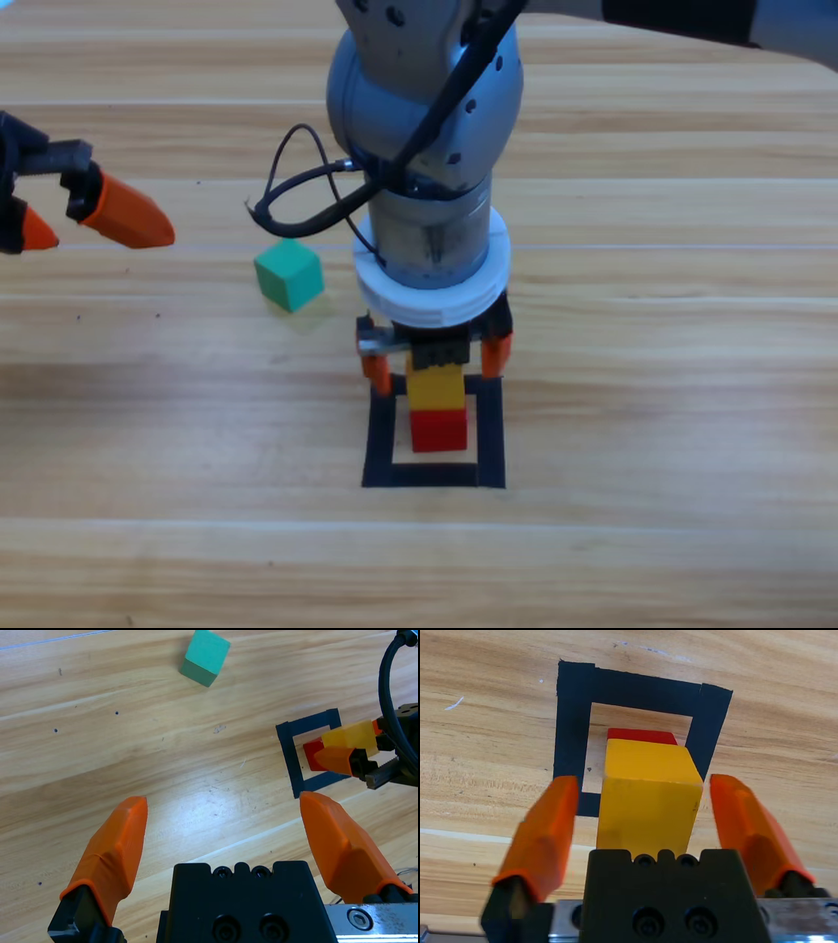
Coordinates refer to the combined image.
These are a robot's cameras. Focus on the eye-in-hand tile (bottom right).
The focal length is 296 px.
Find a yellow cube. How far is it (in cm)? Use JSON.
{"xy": [647, 796], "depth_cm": 11.2}
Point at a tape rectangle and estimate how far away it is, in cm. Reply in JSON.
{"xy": [568, 717], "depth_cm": 17.8}
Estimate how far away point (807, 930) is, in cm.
7.2
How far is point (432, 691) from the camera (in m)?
0.168
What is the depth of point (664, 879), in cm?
7.3
